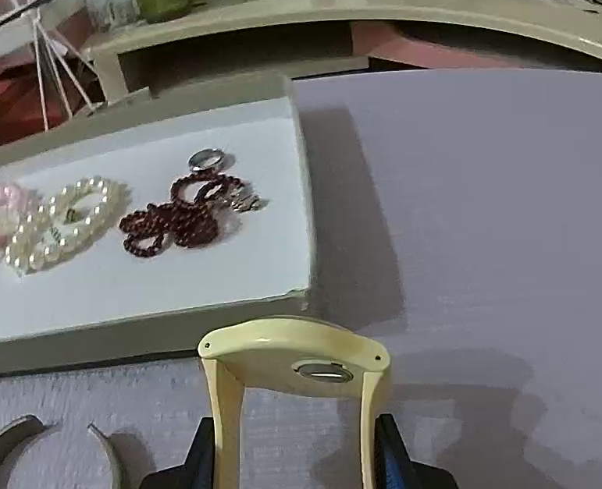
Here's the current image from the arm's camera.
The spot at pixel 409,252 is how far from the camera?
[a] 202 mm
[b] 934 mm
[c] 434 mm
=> [a] 202 mm
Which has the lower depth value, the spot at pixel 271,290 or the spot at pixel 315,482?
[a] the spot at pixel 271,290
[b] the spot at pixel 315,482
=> [b] the spot at pixel 315,482
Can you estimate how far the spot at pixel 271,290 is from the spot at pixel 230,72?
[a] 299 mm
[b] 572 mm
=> [b] 572 mm
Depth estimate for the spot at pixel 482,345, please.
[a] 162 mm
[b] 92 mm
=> [a] 162 mm
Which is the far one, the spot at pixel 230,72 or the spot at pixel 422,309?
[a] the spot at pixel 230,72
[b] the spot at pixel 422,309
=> [a] the spot at pixel 230,72
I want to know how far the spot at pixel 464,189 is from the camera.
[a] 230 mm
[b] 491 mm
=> [a] 230 mm
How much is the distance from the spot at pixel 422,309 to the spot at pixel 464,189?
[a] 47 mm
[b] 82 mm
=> [b] 82 mm
